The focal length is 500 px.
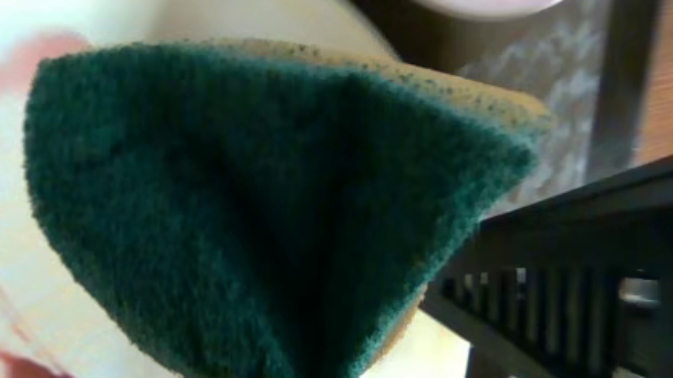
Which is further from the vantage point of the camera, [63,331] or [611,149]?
[611,149]

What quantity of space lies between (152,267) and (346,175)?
3.0 centimetres

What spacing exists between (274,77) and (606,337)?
95 mm

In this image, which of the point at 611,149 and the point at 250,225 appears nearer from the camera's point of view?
the point at 250,225

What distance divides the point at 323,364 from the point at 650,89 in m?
0.248

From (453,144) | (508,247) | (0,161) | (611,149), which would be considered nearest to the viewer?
(453,144)

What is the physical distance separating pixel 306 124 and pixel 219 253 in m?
0.021

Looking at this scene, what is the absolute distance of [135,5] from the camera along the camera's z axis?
0.101m

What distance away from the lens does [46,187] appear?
0.221 feet

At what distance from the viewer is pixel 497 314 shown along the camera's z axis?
133mm

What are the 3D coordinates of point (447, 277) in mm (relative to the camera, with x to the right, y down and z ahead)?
(32, 26, 144)

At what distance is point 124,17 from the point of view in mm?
100

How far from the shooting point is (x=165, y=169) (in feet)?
0.222

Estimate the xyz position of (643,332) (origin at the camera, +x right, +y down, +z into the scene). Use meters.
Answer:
(0.064, 0.030, 0.105)

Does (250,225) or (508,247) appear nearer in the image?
(250,225)

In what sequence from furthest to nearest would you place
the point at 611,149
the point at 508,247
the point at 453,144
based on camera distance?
the point at 611,149
the point at 508,247
the point at 453,144

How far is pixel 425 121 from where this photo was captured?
0.066m

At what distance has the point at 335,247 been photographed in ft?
0.238

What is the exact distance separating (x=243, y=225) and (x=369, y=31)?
87 mm

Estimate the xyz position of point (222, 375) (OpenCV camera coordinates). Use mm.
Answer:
(-16, 27, 69)

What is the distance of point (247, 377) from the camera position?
66 mm

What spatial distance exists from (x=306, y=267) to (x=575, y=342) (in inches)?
3.13

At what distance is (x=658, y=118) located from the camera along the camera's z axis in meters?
0.263
